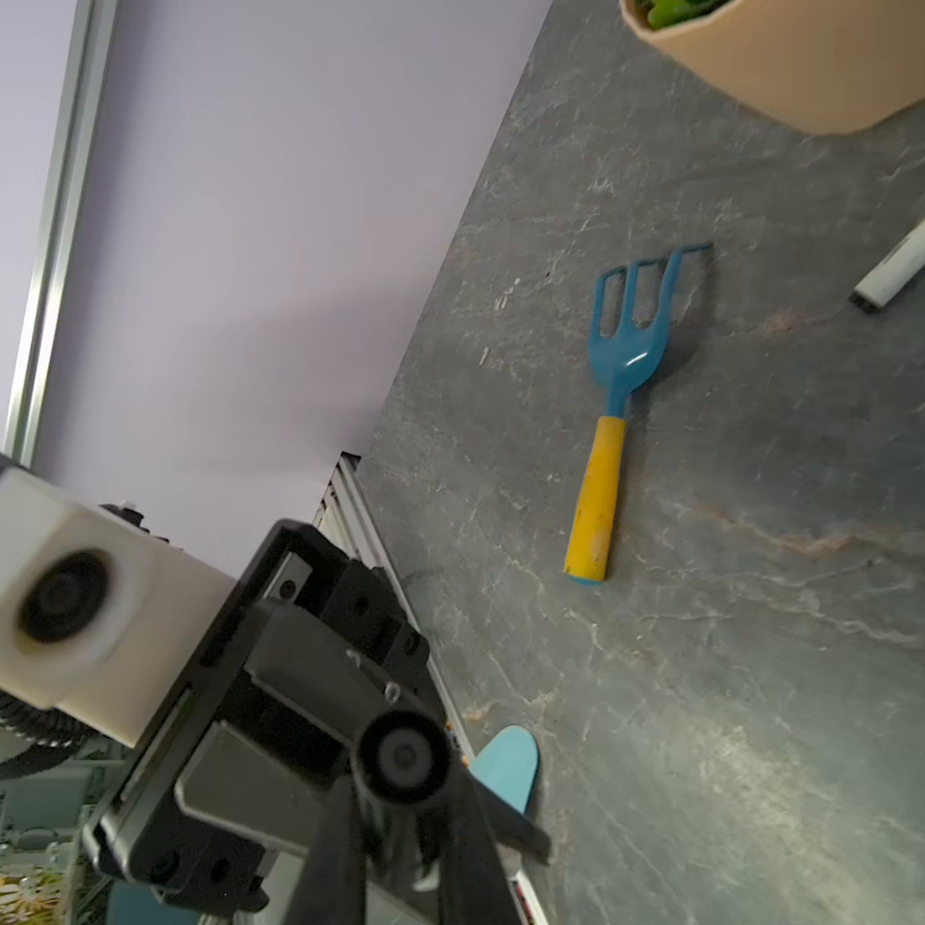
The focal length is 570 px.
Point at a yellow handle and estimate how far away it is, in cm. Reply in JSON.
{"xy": [598, 496], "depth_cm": 36.3}
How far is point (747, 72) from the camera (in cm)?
25.3
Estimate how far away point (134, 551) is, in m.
0.12
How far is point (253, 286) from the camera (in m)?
0.65
